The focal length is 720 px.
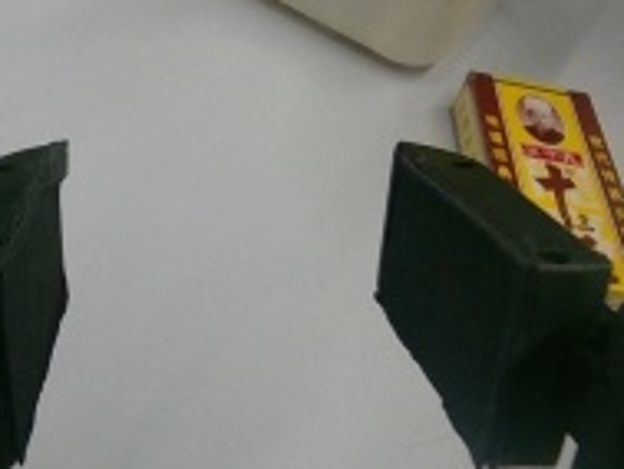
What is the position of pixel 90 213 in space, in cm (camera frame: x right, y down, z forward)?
(-8.6, -0.8, 26.8)

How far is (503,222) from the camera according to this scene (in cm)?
9.0

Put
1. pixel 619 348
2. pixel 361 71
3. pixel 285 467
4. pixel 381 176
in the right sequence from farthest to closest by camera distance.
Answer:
pixel 361 71 → pixel 381 176 → pixel 285 467 → pixel 619 348

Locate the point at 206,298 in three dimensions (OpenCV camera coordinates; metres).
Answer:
(-0.039, 0.023, 0.259)

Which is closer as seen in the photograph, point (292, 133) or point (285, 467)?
point (285, 467)

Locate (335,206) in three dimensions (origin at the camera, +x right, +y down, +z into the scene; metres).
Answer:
(0.008, -0.012, 0.309)

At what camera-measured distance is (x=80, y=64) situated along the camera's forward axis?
32.3 cm

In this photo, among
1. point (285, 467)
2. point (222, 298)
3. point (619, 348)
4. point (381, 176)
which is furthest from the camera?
point (381, 176)

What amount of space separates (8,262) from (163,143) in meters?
0.234

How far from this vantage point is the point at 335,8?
36.6 centimetres

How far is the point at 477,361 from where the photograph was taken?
0.297 ft

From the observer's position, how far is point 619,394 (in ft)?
0.256

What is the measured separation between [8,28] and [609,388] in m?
0.322

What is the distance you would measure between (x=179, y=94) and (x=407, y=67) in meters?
0.126

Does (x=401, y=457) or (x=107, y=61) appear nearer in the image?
(x=401, y=457)

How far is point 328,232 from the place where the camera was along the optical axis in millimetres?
297

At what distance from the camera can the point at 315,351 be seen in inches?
10.18

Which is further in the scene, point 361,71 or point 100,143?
point 361,71

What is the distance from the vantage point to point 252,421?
0.234 m

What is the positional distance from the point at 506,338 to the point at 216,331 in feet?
0.580

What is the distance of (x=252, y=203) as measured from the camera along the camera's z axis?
296mm

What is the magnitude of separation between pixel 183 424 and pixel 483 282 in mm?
159

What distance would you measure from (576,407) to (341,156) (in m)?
0.250
